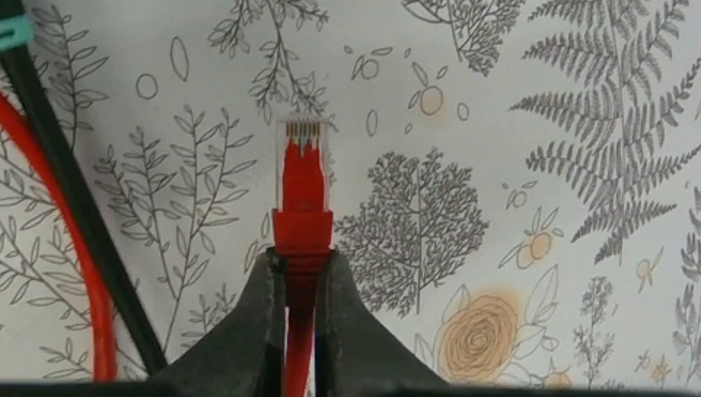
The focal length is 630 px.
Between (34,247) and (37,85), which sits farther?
(34,247)

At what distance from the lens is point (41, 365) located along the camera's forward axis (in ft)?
0.548

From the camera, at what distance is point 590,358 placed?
11.26 inches

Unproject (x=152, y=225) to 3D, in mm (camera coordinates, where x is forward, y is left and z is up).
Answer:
(172, 55, -7)

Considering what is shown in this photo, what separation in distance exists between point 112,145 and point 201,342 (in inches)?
3.45

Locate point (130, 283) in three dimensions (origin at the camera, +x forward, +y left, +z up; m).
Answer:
(0.157, 0.056, -0.022)

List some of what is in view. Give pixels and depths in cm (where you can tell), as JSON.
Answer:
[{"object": "plug", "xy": [303, 187], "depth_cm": 13.8}, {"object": "flowered table cover", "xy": [585, 48], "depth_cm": 23.3}, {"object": "black cable", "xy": [57, 151]}]

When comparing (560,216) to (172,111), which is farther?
(560,216)

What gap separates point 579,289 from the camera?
269mm

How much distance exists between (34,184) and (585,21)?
189 millimetres

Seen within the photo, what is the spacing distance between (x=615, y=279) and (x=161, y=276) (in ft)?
0.643

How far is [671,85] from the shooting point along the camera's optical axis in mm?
261

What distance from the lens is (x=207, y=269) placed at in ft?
0.602

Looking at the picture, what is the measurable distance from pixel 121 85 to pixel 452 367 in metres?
0.161

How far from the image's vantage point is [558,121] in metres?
0.237

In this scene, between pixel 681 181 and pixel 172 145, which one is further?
pixel 681 181

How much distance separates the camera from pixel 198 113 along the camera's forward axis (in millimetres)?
169

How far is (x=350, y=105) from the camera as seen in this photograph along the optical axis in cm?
19.2
